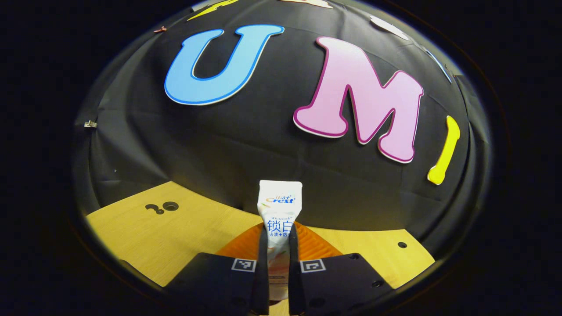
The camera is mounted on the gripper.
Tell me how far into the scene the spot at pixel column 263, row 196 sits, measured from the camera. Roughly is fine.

0.14 metres

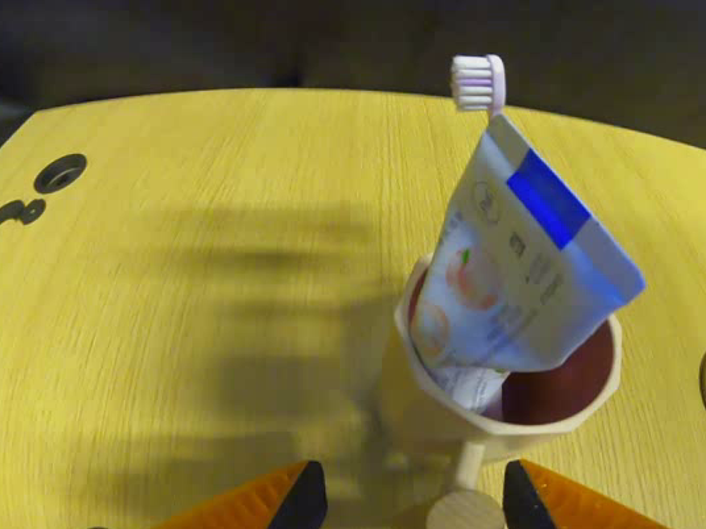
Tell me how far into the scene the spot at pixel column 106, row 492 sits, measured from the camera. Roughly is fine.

0.15 metres

